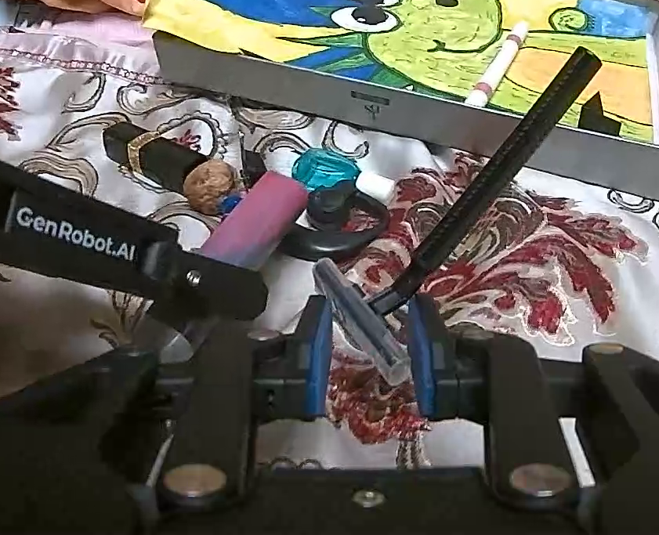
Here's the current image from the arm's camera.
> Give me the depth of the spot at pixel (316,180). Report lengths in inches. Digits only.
12.3
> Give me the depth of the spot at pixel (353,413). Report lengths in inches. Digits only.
8.6
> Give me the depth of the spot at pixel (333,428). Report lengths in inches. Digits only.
8.4
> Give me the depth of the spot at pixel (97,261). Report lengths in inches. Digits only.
6.3
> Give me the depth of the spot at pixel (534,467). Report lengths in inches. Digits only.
2.5
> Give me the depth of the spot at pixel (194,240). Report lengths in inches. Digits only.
12.5
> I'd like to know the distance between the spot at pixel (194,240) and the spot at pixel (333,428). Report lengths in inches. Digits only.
5.8
